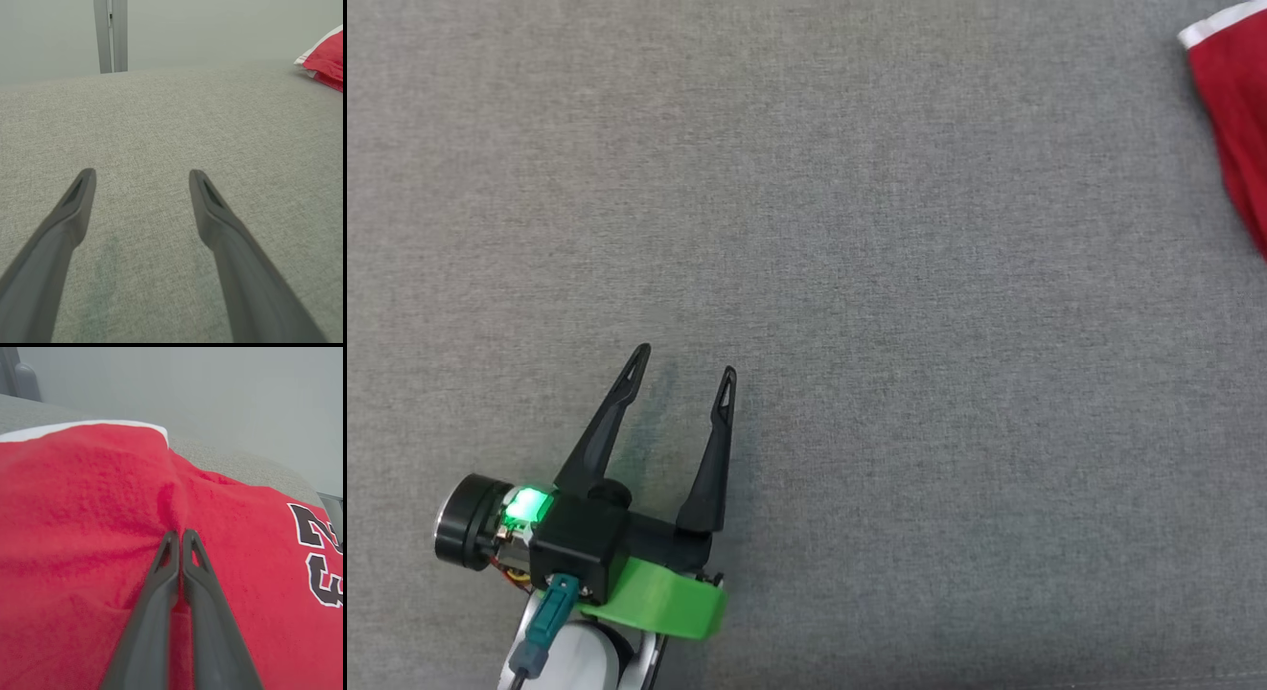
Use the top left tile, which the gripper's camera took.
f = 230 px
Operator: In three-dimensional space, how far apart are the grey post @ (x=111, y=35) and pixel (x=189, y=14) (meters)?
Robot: 0.216
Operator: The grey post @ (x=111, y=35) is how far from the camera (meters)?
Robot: 0.567
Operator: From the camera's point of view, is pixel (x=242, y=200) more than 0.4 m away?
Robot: no
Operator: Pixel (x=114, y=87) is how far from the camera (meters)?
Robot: 0.280
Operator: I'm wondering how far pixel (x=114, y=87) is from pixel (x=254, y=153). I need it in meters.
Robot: 0.181
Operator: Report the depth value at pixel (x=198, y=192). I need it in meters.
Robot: 0.098
